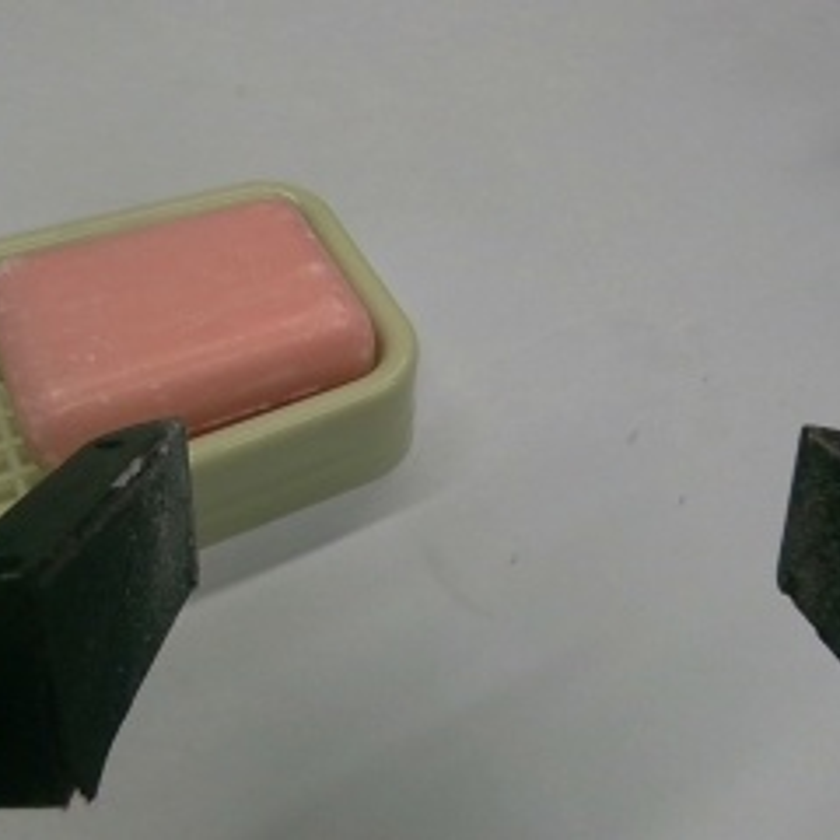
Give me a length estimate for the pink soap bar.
roughly 3.0 inches
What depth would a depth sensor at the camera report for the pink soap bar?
roughly 6.4 inches
